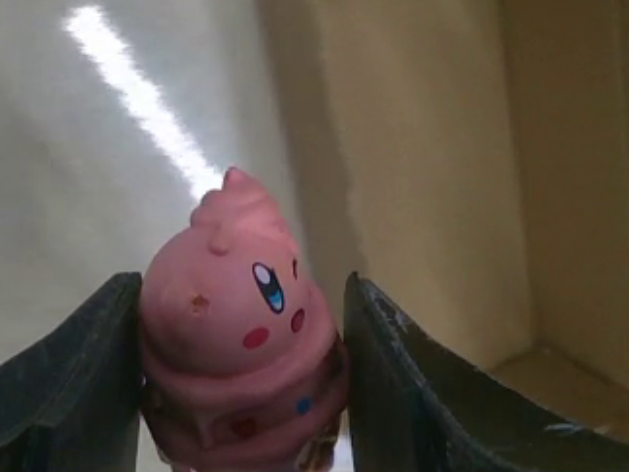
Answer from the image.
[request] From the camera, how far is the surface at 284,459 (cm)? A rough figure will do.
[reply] Approx. 13cm.
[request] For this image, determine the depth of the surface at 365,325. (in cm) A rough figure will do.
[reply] Approx. 12cm.
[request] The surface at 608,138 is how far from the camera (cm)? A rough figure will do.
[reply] Approx. 25cm.
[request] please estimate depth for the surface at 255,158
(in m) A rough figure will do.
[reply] Approx. 0.25m.
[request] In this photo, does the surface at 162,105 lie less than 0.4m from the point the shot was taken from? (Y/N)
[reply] Y.
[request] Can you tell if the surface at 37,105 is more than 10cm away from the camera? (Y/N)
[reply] Y.
